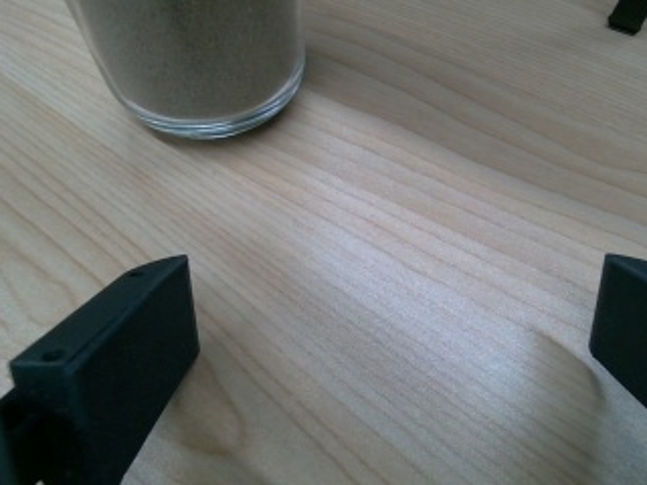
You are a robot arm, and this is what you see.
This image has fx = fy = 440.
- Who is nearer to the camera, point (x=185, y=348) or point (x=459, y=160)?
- Point (x=185, y=348)
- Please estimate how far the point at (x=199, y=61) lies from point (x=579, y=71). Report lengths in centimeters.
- 17.1 cm
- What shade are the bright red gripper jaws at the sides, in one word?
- Black
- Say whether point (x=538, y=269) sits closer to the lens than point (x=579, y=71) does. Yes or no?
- Yes
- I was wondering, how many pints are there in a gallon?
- There are eight pints in a gallon.
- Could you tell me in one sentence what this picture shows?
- A clear glass container filled with a brownish-grey substance stands on a light wood-grain surface, with the gripper's two jaws at the sides of the view.
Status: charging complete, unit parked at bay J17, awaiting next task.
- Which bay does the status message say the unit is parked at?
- The unit is parked at bay J17.
